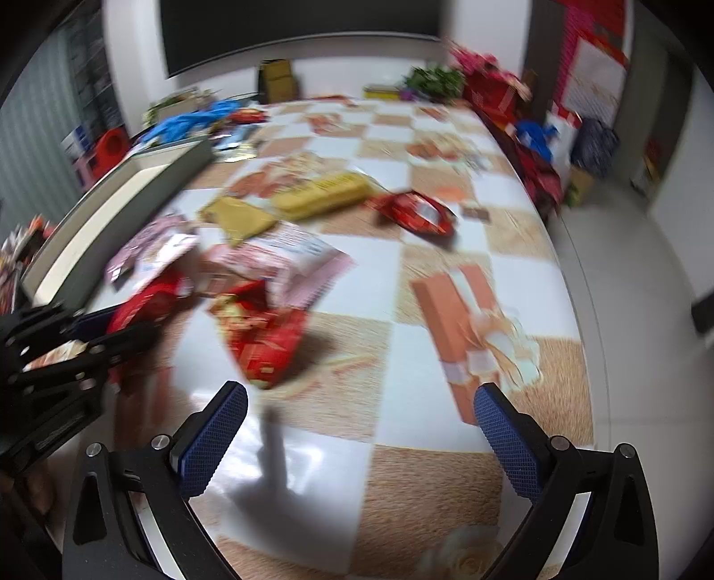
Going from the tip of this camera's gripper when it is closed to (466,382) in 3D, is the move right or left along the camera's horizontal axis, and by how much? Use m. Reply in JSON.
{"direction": "right", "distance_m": 0.053}

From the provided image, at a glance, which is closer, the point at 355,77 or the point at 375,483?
the point at 375,483

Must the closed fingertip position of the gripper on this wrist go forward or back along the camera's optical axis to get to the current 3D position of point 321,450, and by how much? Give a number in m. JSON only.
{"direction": "back", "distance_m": 0.018}

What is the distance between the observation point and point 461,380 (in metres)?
0.129

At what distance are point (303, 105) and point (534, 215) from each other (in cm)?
46.2

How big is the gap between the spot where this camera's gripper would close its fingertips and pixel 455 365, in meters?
0.049

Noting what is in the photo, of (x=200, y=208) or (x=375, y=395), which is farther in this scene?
(x=200, y=208)

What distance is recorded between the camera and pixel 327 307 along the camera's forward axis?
0.156 m

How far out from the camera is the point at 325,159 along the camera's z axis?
267mm

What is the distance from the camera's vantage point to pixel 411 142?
11.76 inches

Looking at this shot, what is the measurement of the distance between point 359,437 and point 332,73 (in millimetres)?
1761

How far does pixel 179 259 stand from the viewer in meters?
0.162

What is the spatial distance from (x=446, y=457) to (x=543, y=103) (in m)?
1.662

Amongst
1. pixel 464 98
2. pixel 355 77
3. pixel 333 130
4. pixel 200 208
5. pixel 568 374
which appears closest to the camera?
pixel 568 374

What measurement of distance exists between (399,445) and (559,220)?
152.4 centimetres

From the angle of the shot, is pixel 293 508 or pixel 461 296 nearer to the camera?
pixel 293 508

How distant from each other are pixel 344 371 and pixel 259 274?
75mm

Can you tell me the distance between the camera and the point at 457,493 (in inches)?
3.80

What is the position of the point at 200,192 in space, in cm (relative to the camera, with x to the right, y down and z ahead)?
(-17.3, -12.2, 24.3)

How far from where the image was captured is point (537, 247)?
18.2cm

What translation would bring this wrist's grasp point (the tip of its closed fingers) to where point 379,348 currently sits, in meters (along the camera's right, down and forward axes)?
(0.009, -0.014, 0.013)

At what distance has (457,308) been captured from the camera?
0.155 metres

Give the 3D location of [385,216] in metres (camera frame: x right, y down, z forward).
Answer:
(0.018, -0.063, 0.188)

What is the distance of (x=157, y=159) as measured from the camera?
29.1 cm

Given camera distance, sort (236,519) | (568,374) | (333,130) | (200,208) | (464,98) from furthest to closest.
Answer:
1. (464,98)
2. (333,130)
3. (200,208)
4. (568,374)
5. (236,519)

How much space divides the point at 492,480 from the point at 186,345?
180 millimetres

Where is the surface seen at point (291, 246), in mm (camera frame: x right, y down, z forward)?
(-41, -35, 157)
